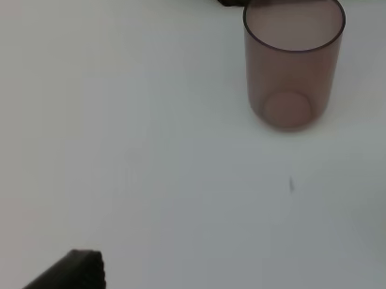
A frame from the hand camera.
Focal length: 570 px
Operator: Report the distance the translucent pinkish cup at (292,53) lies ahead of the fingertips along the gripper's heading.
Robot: ~23.6 centimetres
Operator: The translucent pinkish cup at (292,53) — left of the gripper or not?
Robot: nope
